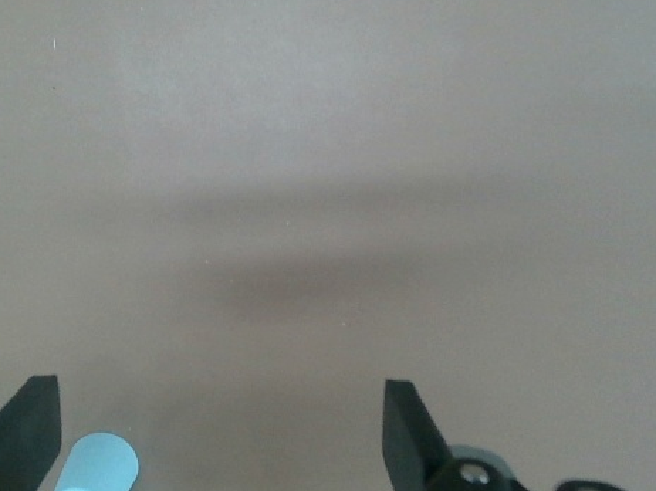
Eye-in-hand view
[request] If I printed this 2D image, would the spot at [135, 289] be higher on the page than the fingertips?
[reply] yes
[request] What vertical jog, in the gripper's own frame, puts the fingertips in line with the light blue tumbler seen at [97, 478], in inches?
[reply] down: 10.1 in
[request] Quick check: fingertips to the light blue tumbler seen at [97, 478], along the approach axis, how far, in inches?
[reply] roughly 13.2 in
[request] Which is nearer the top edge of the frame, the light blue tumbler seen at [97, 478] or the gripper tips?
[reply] the gripper tips
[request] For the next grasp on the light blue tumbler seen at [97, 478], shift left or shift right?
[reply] left
